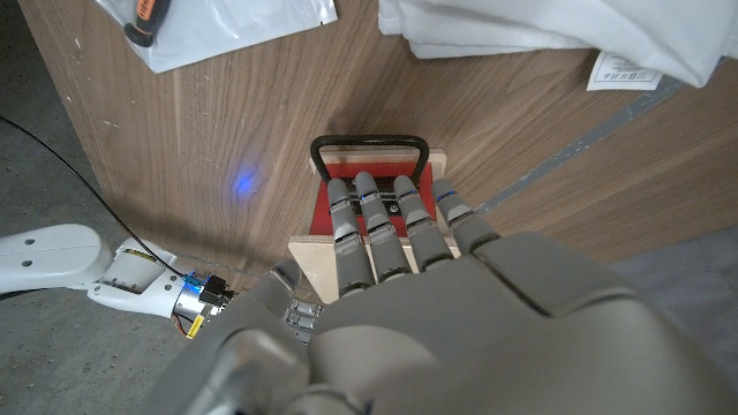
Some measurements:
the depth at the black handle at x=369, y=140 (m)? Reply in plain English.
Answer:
I'd estimate 0.207 meters.
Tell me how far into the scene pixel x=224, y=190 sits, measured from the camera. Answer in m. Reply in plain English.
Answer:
It's 0.355 meters away.
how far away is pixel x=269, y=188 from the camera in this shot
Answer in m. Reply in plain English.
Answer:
0.342 meters, roughly.
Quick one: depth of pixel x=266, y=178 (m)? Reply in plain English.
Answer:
Around 0.326 meters.
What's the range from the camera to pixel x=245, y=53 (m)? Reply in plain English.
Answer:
Somewhere near 0.211 meters.
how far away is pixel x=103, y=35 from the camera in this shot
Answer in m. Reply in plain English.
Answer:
0.211 meters.
